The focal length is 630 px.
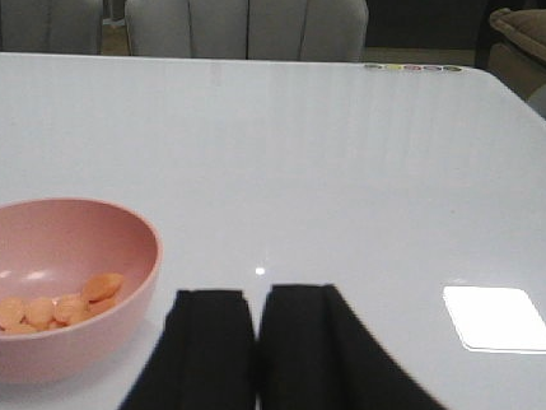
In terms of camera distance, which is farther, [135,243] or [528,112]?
[528,112]

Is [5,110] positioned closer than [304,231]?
No

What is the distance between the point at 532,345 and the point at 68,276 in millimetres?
293

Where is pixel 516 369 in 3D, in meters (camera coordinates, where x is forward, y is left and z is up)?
(0.380, -0.140, -0.095)

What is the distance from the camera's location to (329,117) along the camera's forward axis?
2.342 feet

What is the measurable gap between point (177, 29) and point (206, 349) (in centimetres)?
122.2

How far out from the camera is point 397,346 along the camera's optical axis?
0.39m

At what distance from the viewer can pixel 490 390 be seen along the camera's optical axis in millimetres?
364

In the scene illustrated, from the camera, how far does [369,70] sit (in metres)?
0.88

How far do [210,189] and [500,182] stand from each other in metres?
0.27

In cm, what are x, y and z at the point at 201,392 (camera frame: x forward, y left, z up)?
(8.8, 1.0, -2.6)

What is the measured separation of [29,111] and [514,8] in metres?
1.69

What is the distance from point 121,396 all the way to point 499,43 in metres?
1.54

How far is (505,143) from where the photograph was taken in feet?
2.23

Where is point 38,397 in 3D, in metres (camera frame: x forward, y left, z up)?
(0.335, 0.124, -0.102)

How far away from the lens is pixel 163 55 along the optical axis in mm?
1234

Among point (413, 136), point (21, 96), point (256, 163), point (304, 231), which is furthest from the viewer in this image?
point (21, 96)

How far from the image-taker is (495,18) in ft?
5.41

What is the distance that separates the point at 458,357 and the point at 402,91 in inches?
19.24

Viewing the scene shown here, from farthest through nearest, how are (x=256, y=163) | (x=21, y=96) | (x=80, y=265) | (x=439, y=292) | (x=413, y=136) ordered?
(x=21, y=96) > (x=413, y=136) > (x=256, y=163) > (x=439, y=292) > (x=80, y=265)

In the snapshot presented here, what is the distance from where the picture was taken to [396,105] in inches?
30.02

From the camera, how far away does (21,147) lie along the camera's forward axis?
23.71 inches
